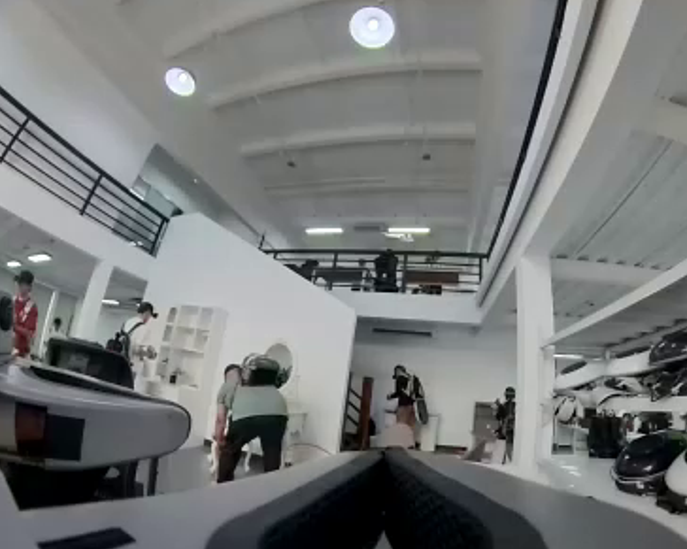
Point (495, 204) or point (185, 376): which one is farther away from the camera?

point (495, 204)

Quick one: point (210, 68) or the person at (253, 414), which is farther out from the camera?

Point (210, 68), it's more distant.

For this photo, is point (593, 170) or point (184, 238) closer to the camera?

I'd say point (593, 170).

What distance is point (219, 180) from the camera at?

It's about 6.08 m away.

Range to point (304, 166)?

About 6.48 m from the camera.

